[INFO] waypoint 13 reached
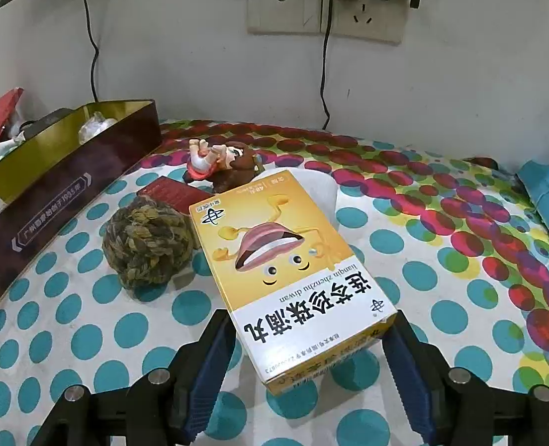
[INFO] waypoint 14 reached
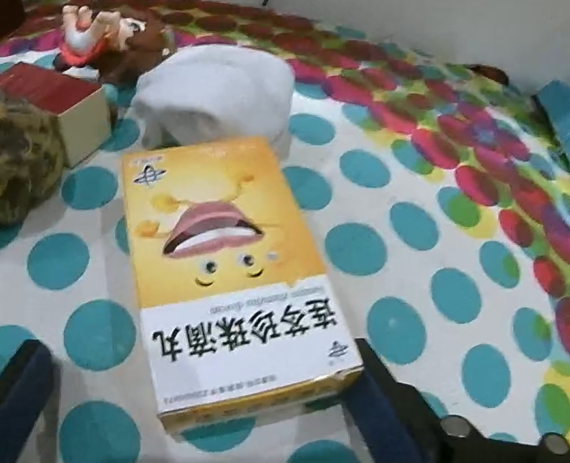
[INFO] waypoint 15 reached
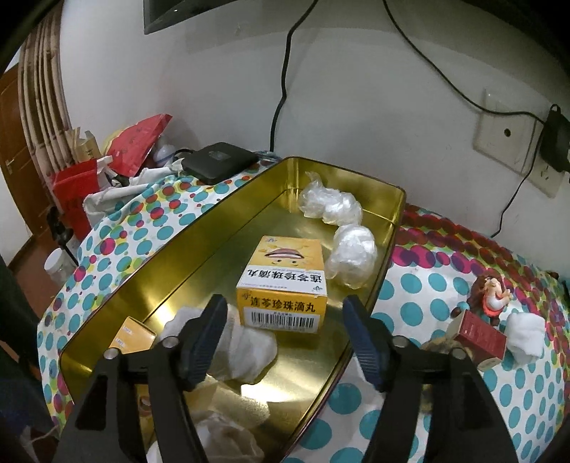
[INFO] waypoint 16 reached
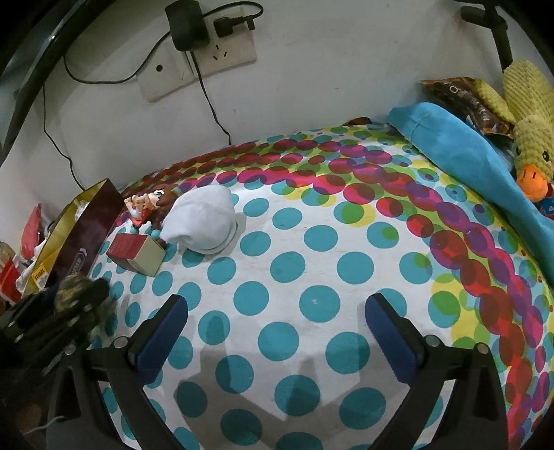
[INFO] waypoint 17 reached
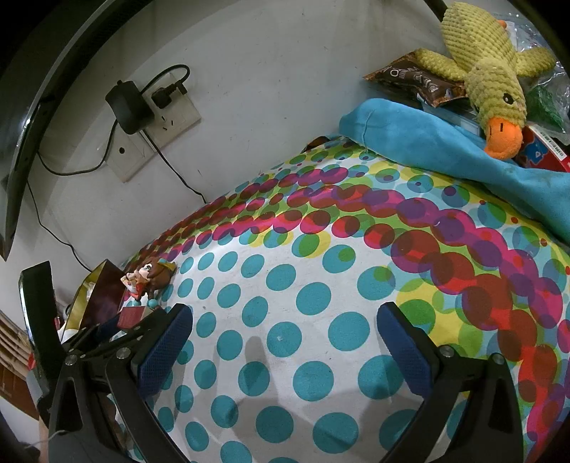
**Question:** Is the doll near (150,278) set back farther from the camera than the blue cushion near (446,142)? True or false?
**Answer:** True

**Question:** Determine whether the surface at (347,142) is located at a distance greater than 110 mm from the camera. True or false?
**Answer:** True

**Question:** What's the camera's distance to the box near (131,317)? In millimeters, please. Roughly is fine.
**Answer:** ~182 mm

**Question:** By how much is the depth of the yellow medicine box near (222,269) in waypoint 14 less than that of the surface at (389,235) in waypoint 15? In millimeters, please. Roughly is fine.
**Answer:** 128 mm

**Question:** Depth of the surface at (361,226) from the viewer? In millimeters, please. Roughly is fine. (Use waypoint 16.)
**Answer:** ~151 mm

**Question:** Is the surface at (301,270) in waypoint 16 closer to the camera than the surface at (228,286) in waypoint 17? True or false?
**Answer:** True

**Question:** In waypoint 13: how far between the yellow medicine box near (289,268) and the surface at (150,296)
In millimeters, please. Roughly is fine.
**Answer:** ~112 mm

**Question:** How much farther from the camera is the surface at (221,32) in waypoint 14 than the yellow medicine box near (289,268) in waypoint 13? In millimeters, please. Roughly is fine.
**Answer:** 142 mm

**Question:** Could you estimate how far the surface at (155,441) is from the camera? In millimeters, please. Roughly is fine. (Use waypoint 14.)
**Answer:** ~99 mm

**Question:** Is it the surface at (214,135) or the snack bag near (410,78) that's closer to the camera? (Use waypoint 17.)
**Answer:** The snack bag near (410,78)

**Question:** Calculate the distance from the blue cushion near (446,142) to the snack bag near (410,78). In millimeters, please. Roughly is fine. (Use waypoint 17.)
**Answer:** ~118 mm

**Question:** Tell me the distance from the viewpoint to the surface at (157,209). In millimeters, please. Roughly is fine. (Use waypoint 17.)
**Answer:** ~330 mm

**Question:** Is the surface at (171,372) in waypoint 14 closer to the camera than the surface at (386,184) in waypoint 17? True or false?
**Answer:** True

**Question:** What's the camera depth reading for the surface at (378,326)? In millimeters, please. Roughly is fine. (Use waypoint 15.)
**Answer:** ~84 mm

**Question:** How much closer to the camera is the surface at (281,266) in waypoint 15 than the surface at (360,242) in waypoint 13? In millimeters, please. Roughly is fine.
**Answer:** 64 mm

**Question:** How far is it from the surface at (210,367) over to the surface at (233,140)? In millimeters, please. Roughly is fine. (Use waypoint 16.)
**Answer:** ~294 mm

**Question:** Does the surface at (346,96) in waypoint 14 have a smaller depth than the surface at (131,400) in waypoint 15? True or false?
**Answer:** False

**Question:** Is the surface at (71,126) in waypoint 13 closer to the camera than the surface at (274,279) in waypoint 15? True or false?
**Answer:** False

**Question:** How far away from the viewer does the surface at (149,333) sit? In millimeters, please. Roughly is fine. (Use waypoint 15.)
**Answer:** ~105 mm

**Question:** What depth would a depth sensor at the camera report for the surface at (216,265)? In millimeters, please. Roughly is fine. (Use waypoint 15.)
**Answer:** ~210 mm

